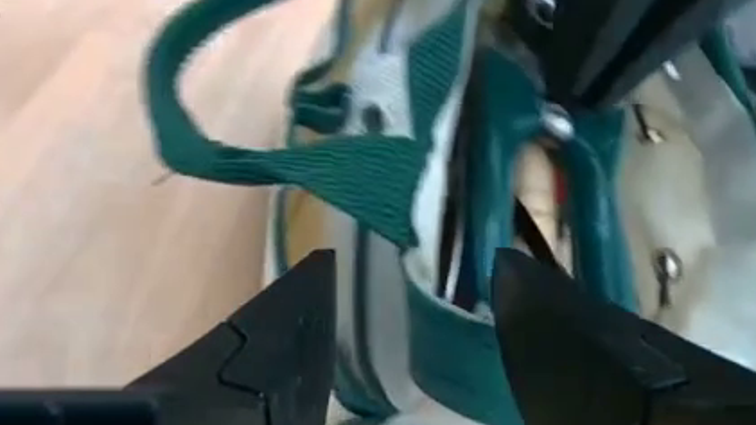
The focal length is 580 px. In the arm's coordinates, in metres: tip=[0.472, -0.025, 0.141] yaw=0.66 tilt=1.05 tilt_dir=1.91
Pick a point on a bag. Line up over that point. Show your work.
Bag: pixel (421, 165)
Spot straight below the gripper: (410, 272)
Gap right in the image ≈ -0.002 m
Gap up in the image ≈ 0.019 m
Image right, in the arm's axes = (cos(yaw), sin(yaw)) = (cos(0.66), sin(0.66)) = (0.790, 0.613)
Image up, in the arm's axes = (-sin(yaw), cos(yaw)) = (-0.613, 0.790)
Move = gap right × image right + gap up × image up = -0.002 × (0.790, 0.613) + 0.019 × (-0.613, 0.790) = (-0.013, 0.014) m
Target = tip + move = (0.472, -0.025) + (-0.013, 0.014) = (0.459, -0.011) m
Length of the move = √((-0.013)² + 0.014²) = 0.019 m
Lined up already (within 0.02 m)? 0.019 < 0.02, so yes
